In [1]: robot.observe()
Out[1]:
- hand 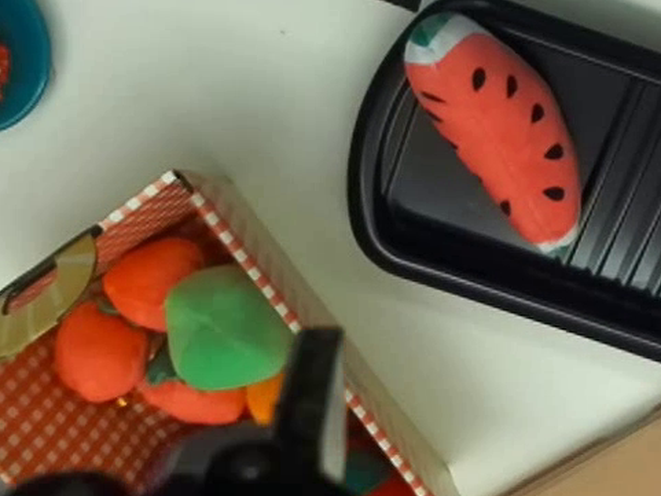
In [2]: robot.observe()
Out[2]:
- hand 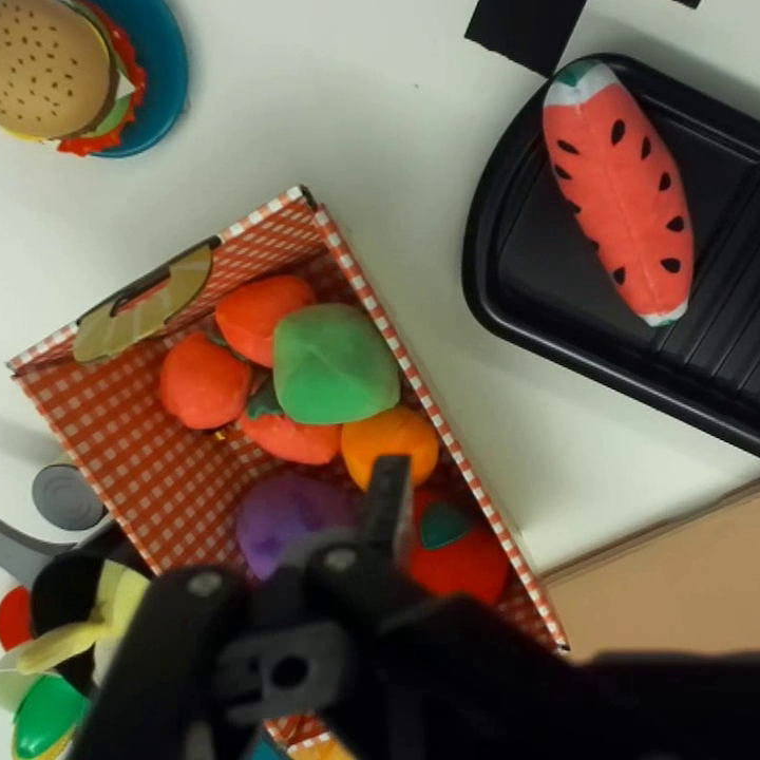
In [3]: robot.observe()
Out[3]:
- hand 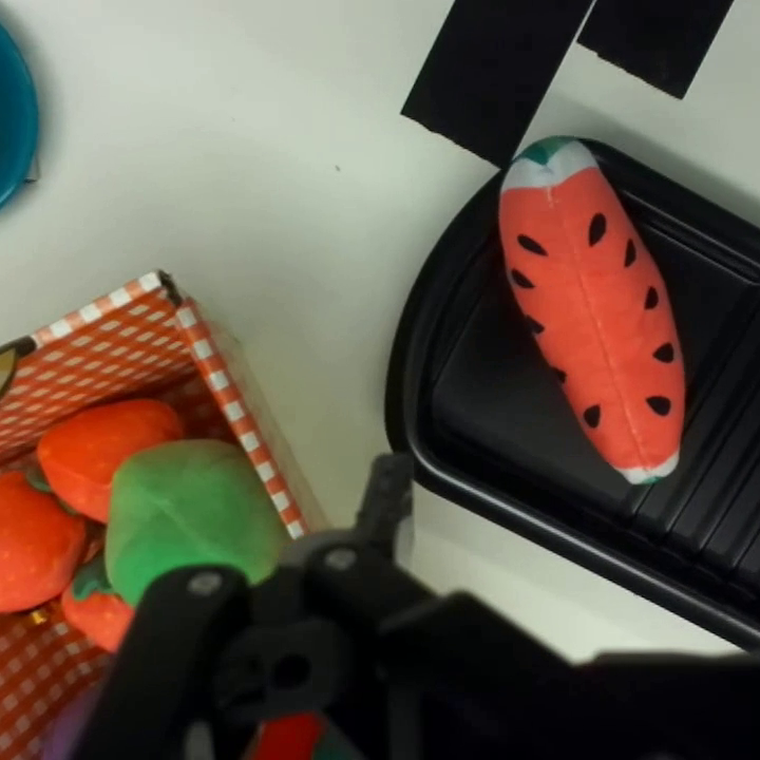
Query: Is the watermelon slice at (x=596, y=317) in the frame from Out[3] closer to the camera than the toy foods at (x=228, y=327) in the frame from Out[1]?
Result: Yes.
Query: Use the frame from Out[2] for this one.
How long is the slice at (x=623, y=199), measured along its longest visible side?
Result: 130 millimetres.
